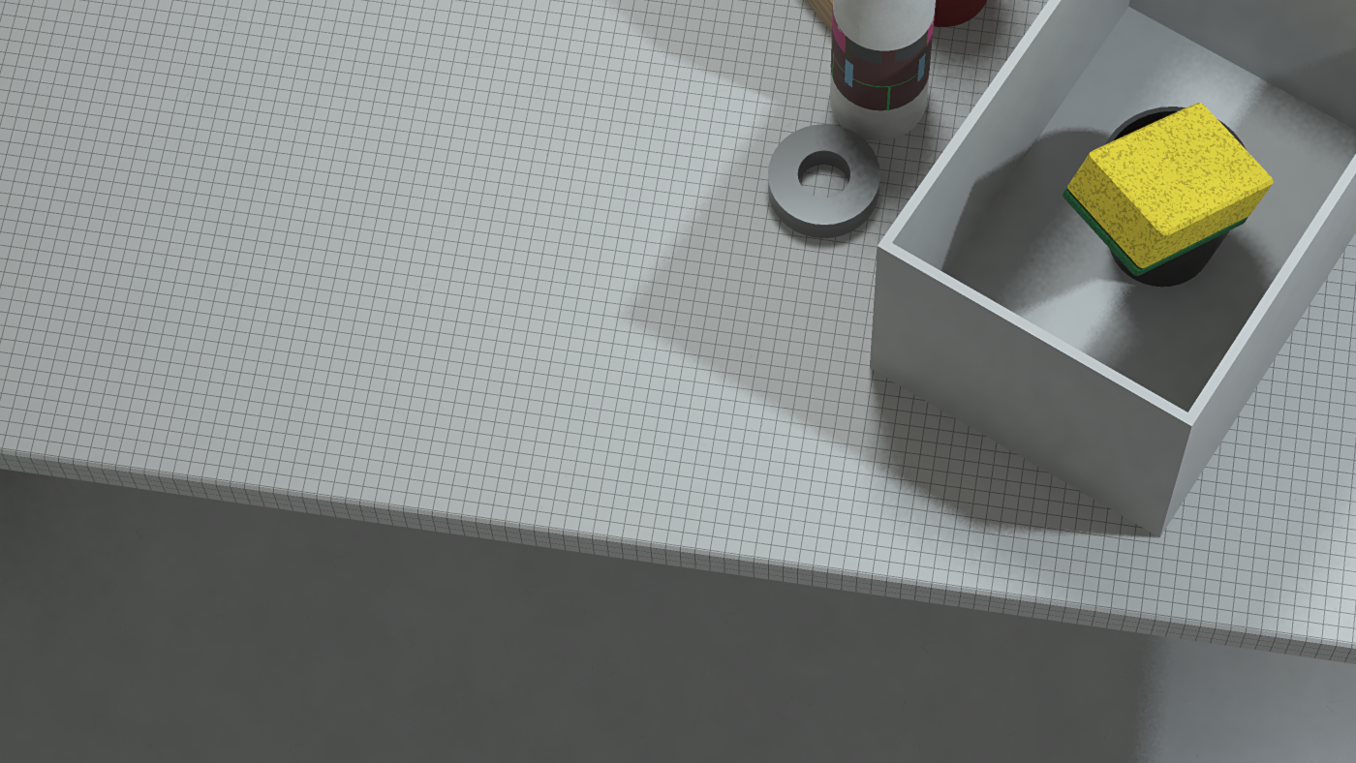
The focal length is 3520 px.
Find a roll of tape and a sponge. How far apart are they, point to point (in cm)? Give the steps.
Roll of tape: pixel (832, 153), depth ~ 214.0 cm
Sponge: pixel (1167, 188), depth ~ 197.1 cm
Offset in the image plane ~ 18.3 cm
Depth offset = 214.0 - 197.1 = 16.9 cm
Straight-line distance = sqrt(offset in the image plane**2 + depth offset**2) = sqrt(18.3**2 + 16.9**2) = 24.9 cm
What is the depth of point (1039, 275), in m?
2.12
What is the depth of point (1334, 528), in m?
2.06
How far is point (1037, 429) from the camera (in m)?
2.03
